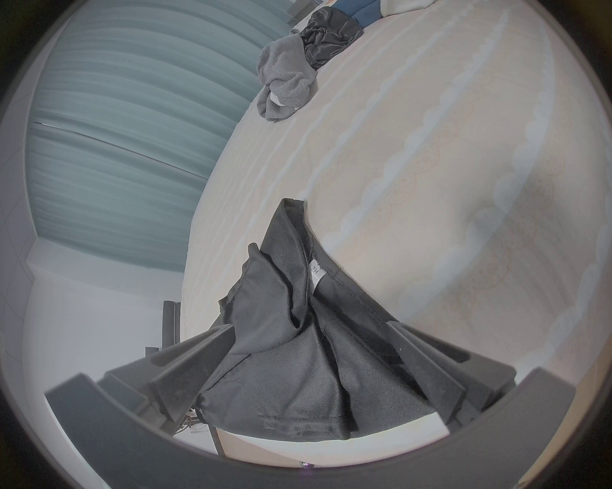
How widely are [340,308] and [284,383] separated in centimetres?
9.3

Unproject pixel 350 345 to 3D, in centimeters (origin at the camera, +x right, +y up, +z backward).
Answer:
(2.9, -6.5, -9.5)

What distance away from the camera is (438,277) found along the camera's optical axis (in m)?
0.078

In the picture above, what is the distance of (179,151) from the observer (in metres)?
1.071

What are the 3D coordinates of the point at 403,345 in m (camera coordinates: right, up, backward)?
(0.047, -0.049, -0.066)

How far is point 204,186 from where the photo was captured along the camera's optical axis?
4.566 feet

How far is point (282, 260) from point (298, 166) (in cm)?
12.8

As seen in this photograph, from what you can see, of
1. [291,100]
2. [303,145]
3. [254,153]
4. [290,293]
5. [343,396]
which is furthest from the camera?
[254,153]

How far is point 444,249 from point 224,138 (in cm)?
159.5

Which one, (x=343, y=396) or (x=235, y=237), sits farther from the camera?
(x=235, y=237)

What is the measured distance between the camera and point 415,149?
0.328ft

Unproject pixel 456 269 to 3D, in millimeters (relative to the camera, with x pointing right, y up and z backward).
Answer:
(83, -14, -72)

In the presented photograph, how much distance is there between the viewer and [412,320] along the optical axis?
0.273 feet

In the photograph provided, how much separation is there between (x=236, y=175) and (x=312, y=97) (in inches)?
12.12

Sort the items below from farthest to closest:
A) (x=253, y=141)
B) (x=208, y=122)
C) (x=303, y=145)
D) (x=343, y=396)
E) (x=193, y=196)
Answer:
(x=193, y=196) > (x=208, y=122) > (x=253, y=141) > (x=303, y=145) > (x=343, y=396)

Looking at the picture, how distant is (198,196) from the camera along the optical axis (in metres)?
1.436

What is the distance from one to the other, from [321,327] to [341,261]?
5.3 centimetres

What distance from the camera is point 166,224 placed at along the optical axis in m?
1.493

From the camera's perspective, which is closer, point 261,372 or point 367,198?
point 367,198

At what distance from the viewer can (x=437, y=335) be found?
0.071 metres

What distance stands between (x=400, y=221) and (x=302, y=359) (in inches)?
5.08

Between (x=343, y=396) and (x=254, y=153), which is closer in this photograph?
(x=343, y=396)

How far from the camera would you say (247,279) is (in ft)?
0.702
